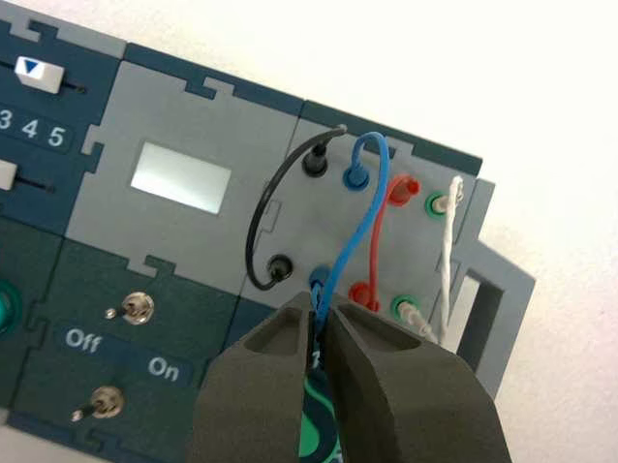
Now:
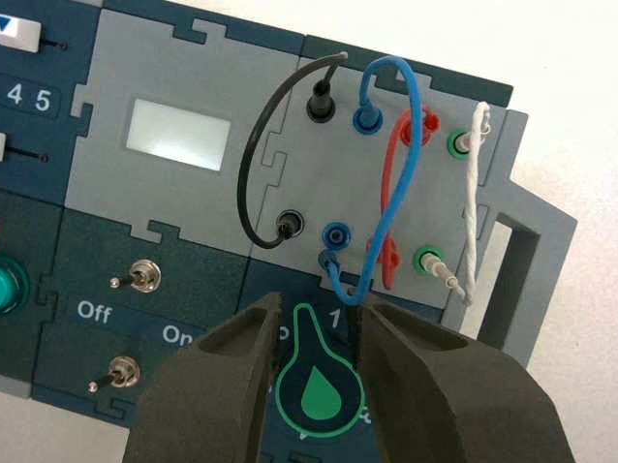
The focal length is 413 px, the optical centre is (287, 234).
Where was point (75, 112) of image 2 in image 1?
[85, 150]
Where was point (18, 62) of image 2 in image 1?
[37, 100]
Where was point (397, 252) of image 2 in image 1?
[377, 299]
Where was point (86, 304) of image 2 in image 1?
[76, 333]
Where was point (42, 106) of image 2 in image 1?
[54, 141]
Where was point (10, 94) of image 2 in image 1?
[25, 128]
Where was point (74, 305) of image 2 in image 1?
[63, 333]
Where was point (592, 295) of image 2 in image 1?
[550, 349]
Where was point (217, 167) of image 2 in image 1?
[216, 210]
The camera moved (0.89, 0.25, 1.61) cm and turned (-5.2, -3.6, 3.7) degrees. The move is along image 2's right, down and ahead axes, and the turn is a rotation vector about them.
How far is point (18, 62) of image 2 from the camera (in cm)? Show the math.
Match in image 1: (37, 100)
Lens distortion: small
With the camera's turn undone = (37, 100) rotated by (5.2, 3.6, -3.7) degrees = (55, 79)
Shift in x = 55 − 18 = 37 px
Pixels from centre = 55 − 287 = -232 px
Depth = (focal length × move right − pixels from centre × move ahead) ÷ shift = (413 × 0.89 − (-232) × 1.61) ÷ 37 = (367.57 − (-373.52)) ÷ 37 = 741.09 ÷ 37 = 20.0 cm
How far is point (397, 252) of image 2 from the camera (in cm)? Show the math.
Match in image 1: (377, 299)
Lens distortion: small
With the camera's turn undone = (377, 299) rotated by (5.2, 3.6, -3.7) degrees = (406, 255)
Shift in x = 406 − 397 = 9 px, too small to triangulate
Estimated depth ≈ 19.7 cm
